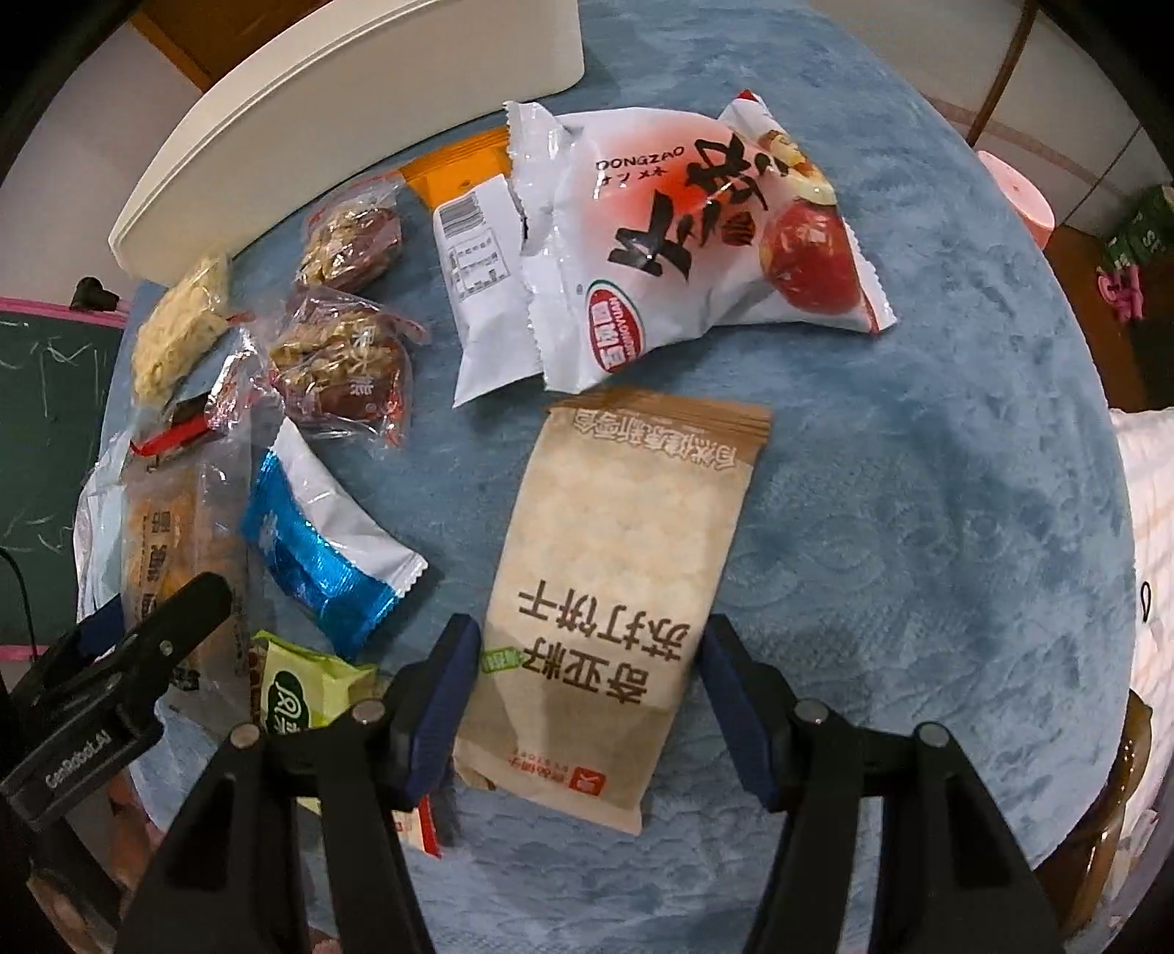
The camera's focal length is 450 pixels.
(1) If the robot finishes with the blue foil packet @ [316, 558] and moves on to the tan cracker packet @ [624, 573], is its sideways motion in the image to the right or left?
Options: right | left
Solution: right
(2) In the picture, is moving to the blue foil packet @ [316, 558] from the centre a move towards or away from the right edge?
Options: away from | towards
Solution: away from
